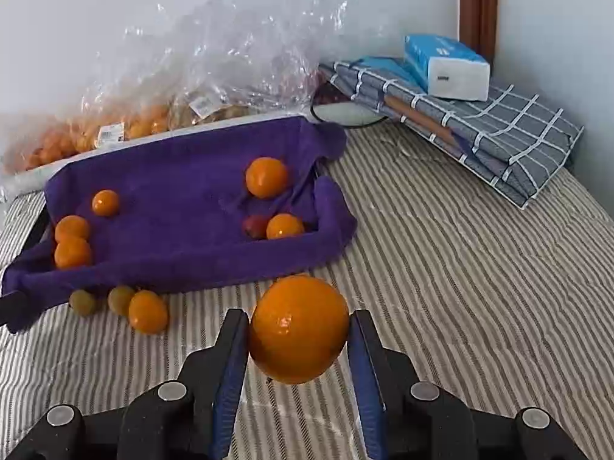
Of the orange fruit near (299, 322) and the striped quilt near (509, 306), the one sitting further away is the striped quilt.
